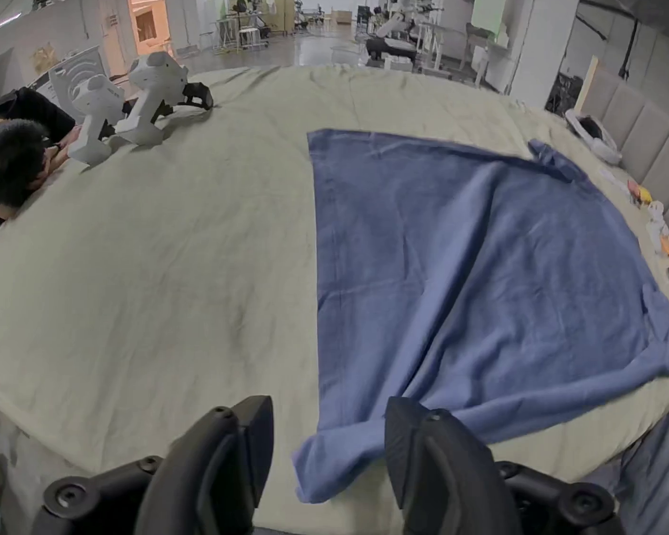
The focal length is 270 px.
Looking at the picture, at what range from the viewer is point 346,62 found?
3.04 metres

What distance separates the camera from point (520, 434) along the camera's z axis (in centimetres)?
16.9

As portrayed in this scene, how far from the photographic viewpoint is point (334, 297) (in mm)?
236

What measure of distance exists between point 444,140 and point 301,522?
610mm

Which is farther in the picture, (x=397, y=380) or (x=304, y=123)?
(x=304, y=123)

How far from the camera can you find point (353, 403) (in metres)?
0.18

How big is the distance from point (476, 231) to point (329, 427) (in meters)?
0.26

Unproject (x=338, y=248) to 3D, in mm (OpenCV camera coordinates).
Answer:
(4, -19, 272)

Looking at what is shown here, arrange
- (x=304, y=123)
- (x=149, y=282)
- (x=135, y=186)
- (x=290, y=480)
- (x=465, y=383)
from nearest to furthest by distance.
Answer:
1. (x=290, y=480)
2. (x=465, y=383)
3. (x=149, y=282)
4. (x=135, y=186)
5. (x=304, y=123)

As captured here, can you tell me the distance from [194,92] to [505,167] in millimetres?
642

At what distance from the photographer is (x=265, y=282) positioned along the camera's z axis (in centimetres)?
24.2

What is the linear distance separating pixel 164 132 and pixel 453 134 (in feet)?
2.03

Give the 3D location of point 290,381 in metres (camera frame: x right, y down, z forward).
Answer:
(-0.033, 0.086, 0.189)

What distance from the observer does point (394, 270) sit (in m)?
0.26

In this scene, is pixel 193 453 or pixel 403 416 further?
pixel 403 416

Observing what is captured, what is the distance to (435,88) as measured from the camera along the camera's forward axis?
29.66 inches

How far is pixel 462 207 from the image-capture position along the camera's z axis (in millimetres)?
326

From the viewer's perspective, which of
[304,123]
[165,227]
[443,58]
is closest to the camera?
[165,227]

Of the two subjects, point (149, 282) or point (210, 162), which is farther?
point (210, 162)

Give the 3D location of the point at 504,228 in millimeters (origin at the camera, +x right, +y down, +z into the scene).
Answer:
(223, -54, 311)

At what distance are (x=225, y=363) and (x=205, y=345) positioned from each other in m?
0.03

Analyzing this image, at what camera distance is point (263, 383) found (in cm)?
18.6

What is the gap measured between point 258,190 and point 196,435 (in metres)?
0.31
